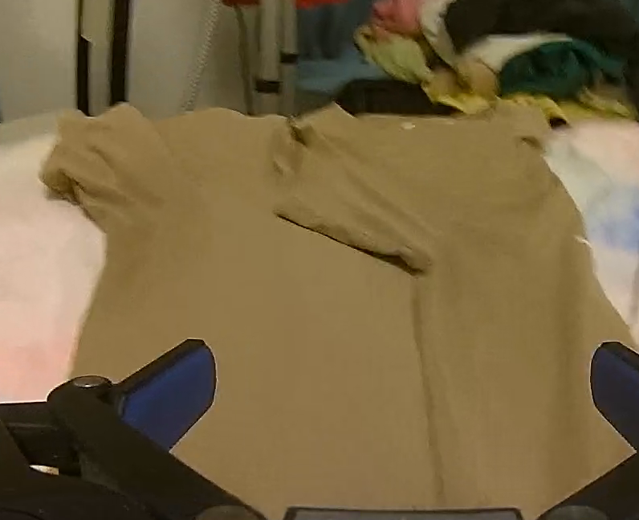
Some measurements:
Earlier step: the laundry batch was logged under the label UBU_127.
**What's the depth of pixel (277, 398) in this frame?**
~332 millimetres.

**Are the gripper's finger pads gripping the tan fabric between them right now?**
No, the finger pads are spread wide apart.

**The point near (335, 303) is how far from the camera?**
~394 millimetres.

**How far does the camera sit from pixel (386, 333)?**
~371 millimetres.

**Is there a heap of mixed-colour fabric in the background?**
Yes, there is a heap of mixed-colour fabric at the upper right.

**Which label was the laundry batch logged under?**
UBU_127

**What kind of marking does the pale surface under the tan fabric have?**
Soft pastel patches

